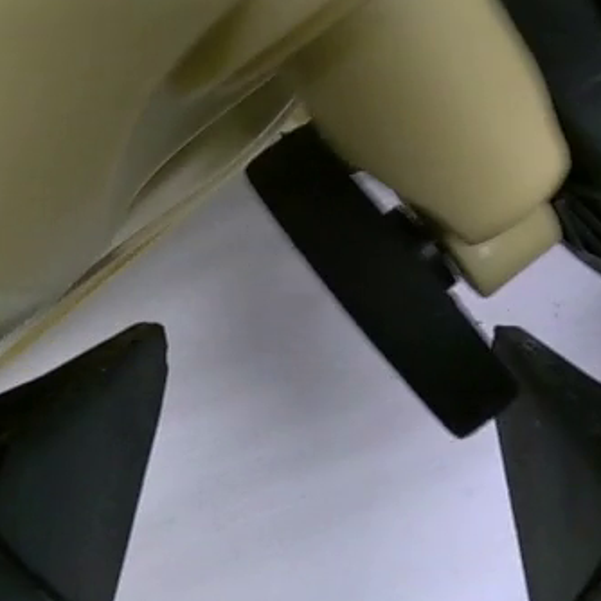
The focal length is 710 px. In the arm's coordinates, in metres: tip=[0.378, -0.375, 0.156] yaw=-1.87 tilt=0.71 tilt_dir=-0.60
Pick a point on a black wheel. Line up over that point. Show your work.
Black wheel: at (382, 281)
Going straight down, the gripper lands at: (255, 231)
Offset right in the picture ~ -0.001 m
Offset up in the picture ~ 0.023 m (measured in the arm's xy plane; from this camera angle, the point appears below the landing spot)
Picture right, in the arm's axes = (cos(yaw), sin(yaw)) = (cos(-1.87), sin(-1.87)) = (-0.295, -0.956)
Picture up, in the arm's axes = (-sin(yaw), cos(yaw)) = (0.956, -0.295)
Move = offset right * picture right + offset up * picture up = -0.001 * (-0.295, -0.956) + 0.023 * (0.956, -0.295) = (0.022, -0.006) m
New position = tip + move = (0.378, -0.375) + (0.022, -0.006) = (0.400, -0.381) m
Length of the move = sqrt(0.022**2 + (-0.006)**2) = 0.023 m
Lined up to begin with (within 0.02 m)? 0.023 >= 0.02, so no
